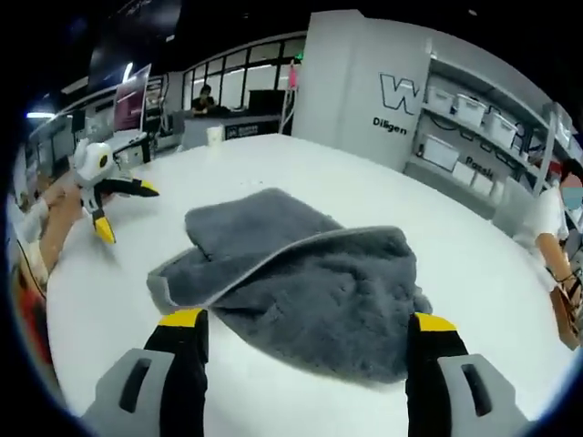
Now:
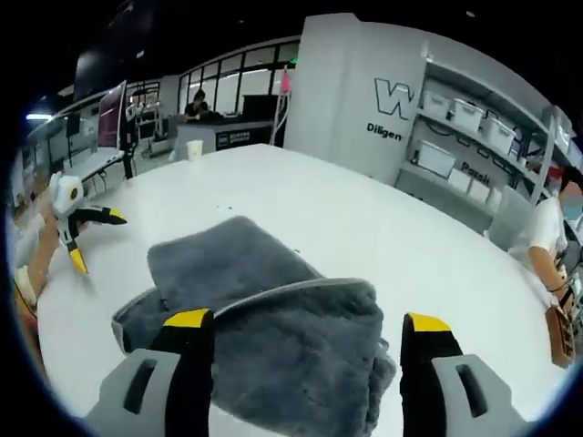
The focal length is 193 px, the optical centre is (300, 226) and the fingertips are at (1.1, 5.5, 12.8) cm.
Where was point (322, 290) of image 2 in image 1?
[362, 236]
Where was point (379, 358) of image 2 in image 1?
[417, 296]
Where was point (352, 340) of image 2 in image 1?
[394, 277]
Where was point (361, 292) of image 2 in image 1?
[397, 237]
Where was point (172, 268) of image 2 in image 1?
[214, 227]
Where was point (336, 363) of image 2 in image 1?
[383, 297]
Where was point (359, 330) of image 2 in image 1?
[399, 268]
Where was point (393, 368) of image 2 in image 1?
[429, 306]
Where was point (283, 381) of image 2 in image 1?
[341, 314]
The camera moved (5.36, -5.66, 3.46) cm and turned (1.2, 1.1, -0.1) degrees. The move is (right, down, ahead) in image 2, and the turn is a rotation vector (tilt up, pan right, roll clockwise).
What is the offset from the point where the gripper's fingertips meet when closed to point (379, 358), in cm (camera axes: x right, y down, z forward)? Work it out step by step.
In image 1: (417, 296)
Lens distortion: too large to triangulate
Estimated depth ≈ 17.1 cm
Right of the camera ≈ 9.1 cm
Down from the camera ≈ 15.2 cm
From the fingertips = (right, down, depth) - fingertips = (9.1, 15.2, 17.1) - (1.1, 5.5, 12.8) = (8.0, 9.7, 4.3) cm
Between the fingers? no
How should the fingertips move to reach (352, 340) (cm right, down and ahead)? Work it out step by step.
In image 1: (394, 277)
Lens distortion: too large to triangulate
Estimated depth ≈ 17.4 cm
Right of the camera ≈ 5.4 cm
Down from the camera ≈ 12.0 cm
From the fingertips = (right, down, depth) - fingertips = (5.4, 12.0, 17.4) - (1.1, 5.5, 12.8) = (4.3, 6.5, 4.6) cm
Between the fingers? no
